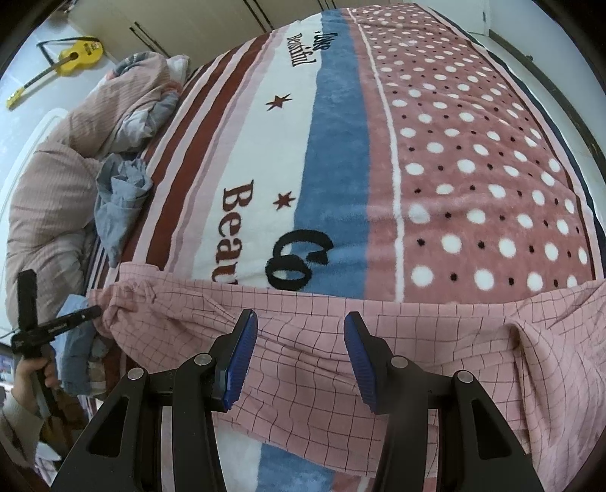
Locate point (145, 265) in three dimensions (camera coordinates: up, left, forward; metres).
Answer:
(-0.014, 0.264, 0.341)

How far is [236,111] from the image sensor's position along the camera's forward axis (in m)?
0.39

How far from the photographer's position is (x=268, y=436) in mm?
148

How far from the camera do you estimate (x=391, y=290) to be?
0.19 m

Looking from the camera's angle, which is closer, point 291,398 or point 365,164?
point 291,398

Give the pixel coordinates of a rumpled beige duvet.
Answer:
(49, 204)

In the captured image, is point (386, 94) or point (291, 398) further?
point (386, 94)

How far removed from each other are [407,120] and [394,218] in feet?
0.48

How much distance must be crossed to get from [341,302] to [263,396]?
4.17 inches

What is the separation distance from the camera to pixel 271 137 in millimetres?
314

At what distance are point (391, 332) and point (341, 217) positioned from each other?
4.74 inches

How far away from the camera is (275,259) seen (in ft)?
0.80

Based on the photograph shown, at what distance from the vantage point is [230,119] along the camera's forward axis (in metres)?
0.39

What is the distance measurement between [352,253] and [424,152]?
144 mm

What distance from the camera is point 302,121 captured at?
0.30 meters

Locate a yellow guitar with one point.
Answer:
(76, 57)

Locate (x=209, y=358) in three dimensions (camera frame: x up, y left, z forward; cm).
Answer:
(-3.8, 3.3, 7.6)

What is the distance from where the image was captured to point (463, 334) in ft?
0.43

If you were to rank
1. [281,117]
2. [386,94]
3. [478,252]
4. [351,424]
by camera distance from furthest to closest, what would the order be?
[281,117], [386,94], [478,252], [351,424]
